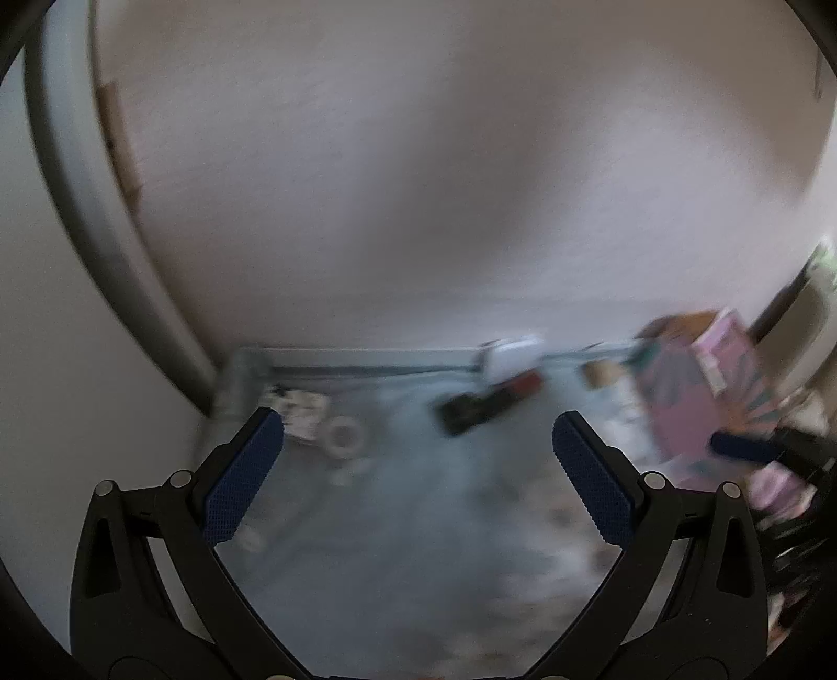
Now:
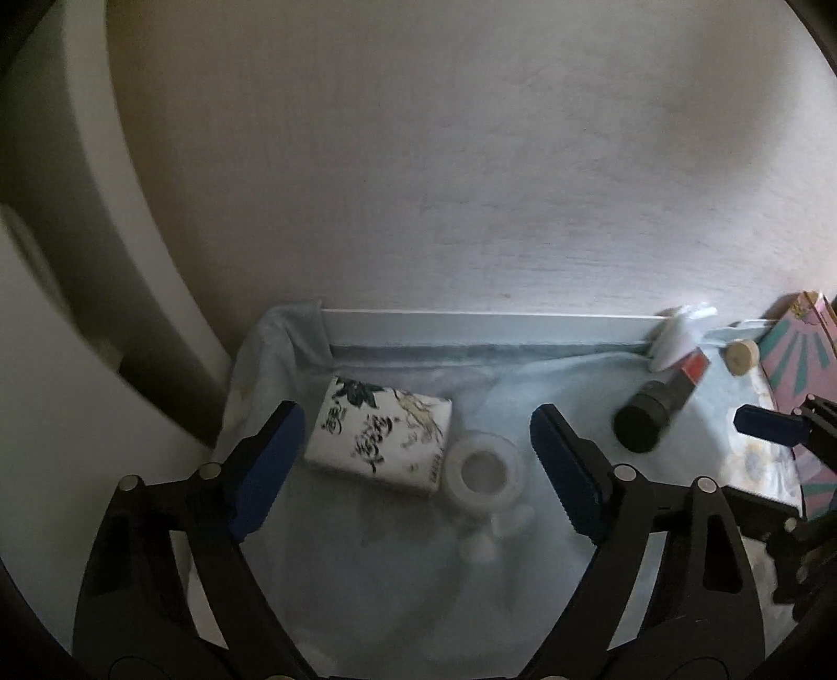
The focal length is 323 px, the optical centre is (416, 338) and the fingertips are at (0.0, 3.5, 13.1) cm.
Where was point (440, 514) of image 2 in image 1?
[319, 457]
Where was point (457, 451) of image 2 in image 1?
[332, 424]
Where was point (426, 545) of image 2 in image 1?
[311, 473]
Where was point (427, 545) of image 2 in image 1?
[311, 473]
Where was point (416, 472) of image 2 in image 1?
[305, 432]
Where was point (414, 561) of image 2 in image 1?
[302, 481]
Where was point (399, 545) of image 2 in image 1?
[298, 471]
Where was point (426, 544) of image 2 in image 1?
[311, 472]
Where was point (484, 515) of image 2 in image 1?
[344, 460]
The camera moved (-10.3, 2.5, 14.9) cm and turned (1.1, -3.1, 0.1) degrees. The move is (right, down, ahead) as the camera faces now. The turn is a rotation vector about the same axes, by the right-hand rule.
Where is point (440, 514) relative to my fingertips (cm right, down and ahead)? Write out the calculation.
Match in image 1: (319, 457)
Lens distortion: too large to triangulate
Estimated depth ≈ 18.3 cm
Right of the camera ≈ 1.6 cm
Down from the camera ≈ 11.2 cm
From the fingertips = (right, down, depth) - fingertips = (1.6, 11.2, 18.3) - (0.0, 3.5, 13.1) = (1.6, 7.7, 5.2) cm
If I closed now, would that point be between the fingertips? no
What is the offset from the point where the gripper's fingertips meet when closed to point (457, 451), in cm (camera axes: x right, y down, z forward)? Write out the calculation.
Match in image 1: (332, 424)
Lens distortion: too large to triangulate
Estimated depth ≈ 18.7 cm
Right of the camera ≈ 2.5 cm
Down from the camera ≈ 6.9 cm
From the fingertips = (right, down, depth) - fingertips = (2.5, 6.9, 18.7) - (0.0, 3.5, 13.1) = (2.5, 3.4, 5.6) cm
If I closed now, would that point be between the fingertips? no
